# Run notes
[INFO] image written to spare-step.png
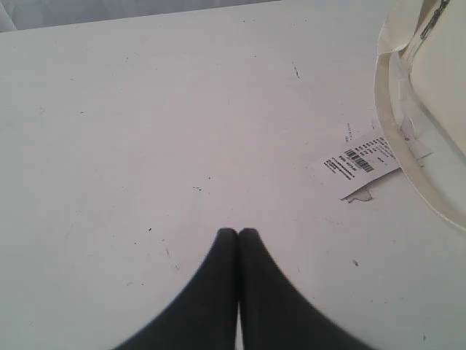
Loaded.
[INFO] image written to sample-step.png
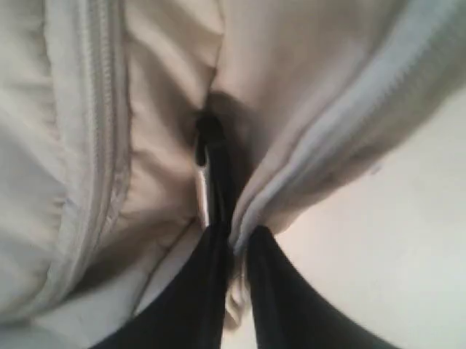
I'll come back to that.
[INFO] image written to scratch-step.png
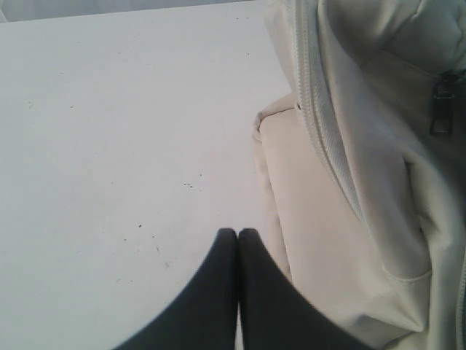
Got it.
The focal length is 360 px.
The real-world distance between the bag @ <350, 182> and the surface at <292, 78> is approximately 59 mm.
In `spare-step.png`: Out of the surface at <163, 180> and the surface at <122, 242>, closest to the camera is the surface at <122, 242>.
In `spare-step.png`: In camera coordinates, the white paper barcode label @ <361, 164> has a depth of 329 mm.
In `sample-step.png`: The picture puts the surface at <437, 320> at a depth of 170 mm.
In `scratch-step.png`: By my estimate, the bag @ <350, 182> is 159 mm from the camera.
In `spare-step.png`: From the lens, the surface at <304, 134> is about 371 mm away.
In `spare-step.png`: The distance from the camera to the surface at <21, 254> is 296 mm.
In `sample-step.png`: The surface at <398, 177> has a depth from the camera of 153 mm.
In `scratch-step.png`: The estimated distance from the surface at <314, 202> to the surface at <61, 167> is 248 mm.
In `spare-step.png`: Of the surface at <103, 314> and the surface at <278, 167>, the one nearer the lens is the surface at <103, 314>.
